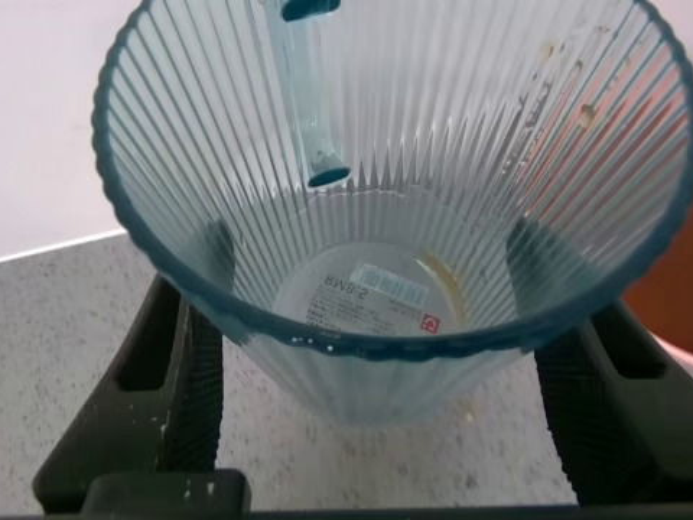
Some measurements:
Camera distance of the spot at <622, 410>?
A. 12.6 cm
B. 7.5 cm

B

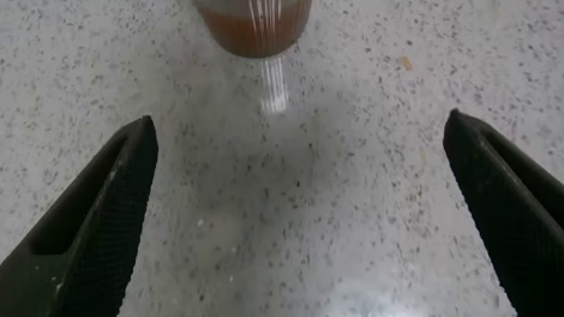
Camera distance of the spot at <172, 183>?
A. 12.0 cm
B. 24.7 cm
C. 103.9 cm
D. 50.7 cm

B

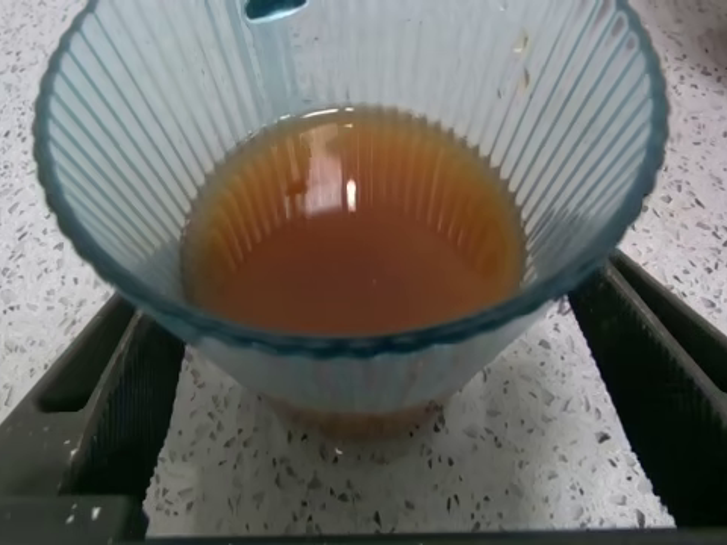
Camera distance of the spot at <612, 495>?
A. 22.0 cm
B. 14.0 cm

B

